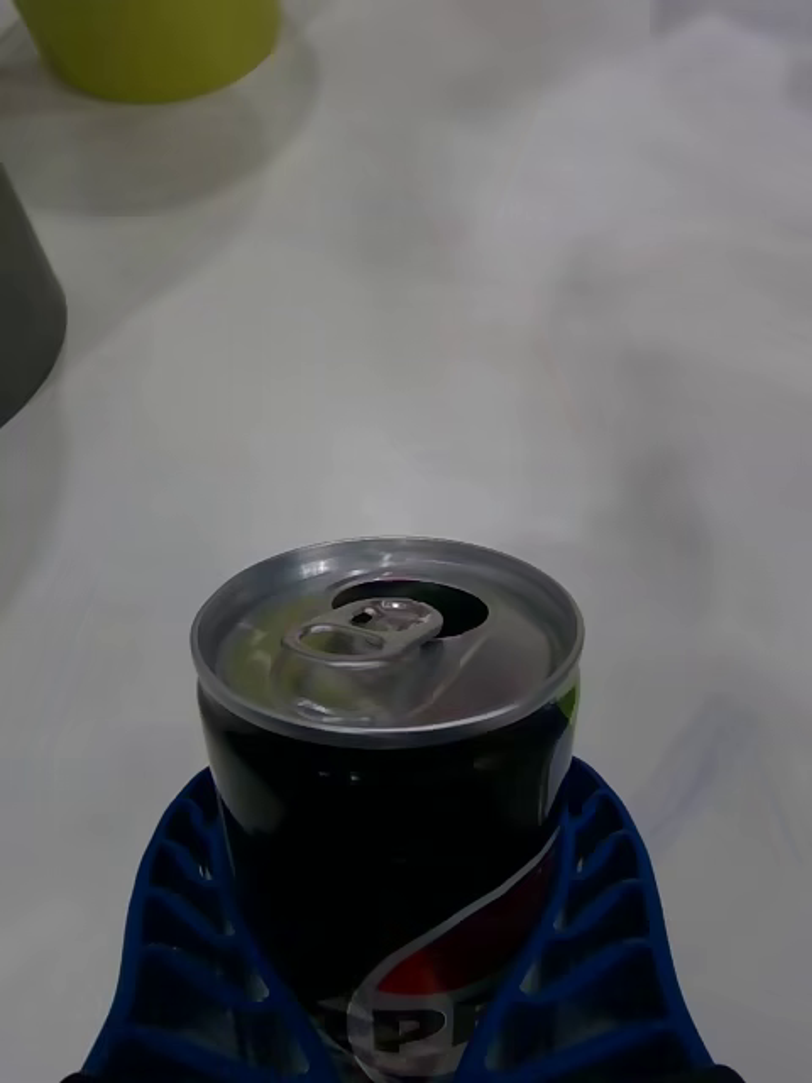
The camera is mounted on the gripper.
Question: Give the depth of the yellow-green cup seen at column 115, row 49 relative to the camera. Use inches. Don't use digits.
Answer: Fifteen inches.

